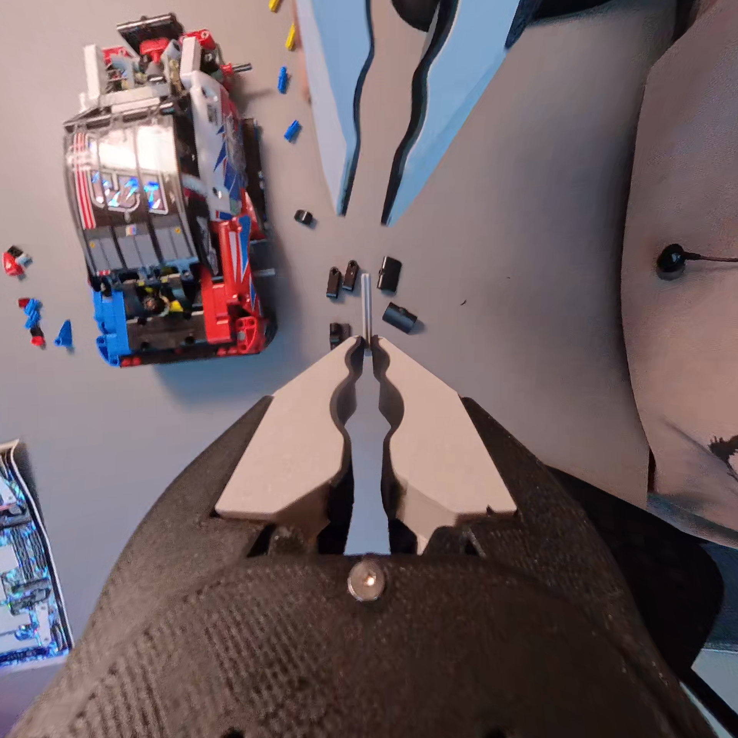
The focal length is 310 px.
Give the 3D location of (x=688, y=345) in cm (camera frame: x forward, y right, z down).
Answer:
(17.5, 18.1, -1.3)

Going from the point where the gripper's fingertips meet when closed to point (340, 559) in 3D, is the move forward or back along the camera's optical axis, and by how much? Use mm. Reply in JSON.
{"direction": "back", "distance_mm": 99}

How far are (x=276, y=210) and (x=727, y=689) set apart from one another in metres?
1.541

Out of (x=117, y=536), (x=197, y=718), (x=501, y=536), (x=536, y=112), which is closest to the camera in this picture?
(x=197, y=718)

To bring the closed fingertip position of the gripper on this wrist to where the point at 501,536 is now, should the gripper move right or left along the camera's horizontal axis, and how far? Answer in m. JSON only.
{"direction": "right", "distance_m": 0.026}

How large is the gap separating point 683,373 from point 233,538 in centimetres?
24.1

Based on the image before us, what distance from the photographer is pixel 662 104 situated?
0.186 m

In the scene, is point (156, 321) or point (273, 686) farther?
point (156, 321)

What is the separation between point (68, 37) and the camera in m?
0.258

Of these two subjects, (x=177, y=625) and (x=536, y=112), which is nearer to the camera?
(x=177, y=625)

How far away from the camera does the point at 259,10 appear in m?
0.245

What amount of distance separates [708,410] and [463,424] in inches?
6.97

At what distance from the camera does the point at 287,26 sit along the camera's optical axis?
0.243m

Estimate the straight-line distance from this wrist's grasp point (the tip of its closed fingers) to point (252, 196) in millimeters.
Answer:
176

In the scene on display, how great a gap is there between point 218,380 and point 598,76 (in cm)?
36.7

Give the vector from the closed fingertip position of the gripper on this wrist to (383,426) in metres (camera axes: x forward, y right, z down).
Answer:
(0.093, 0.012, 0.060)

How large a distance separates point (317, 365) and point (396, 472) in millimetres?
52

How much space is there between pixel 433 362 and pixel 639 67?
25.7 centimetres

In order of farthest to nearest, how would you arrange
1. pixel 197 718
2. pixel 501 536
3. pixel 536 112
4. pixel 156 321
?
pixel 536 112
pixel 156 321
pixel 501 536
pixel 197 718

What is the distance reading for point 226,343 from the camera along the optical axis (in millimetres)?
216

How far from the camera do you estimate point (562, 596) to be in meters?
0.052

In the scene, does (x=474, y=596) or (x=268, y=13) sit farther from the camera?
(x=268, y=13)

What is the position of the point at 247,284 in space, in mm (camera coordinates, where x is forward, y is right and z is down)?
(210, -83, -57)

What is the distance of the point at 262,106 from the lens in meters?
0.247

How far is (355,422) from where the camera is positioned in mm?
248

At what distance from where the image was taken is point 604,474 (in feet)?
0.760

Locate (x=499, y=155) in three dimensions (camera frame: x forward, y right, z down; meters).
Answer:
(0.233, 0.098, -0.160)
